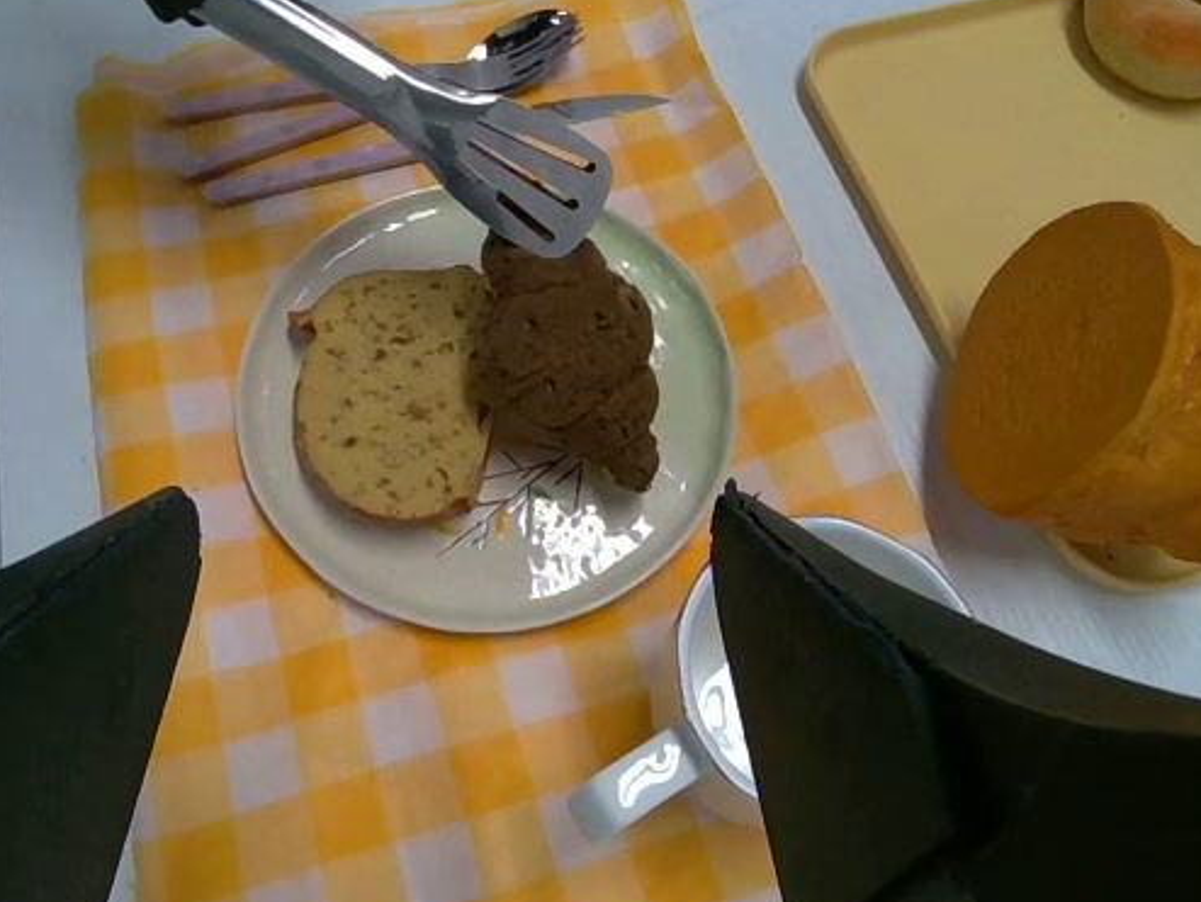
Q1. How wide is the bread at pixel [387, 416], for grasping purposes (cm)?
A1. 6.9 centimeters

Q2. Of the two, the plate at pixel [550, 545] and the mug, which is closest to the camera?
A2. the mug

Q3. So how far is the bread at pixel [387, 416] from the mug at pixel [696, 752] (cm)?
A3. 17.9 centimeters

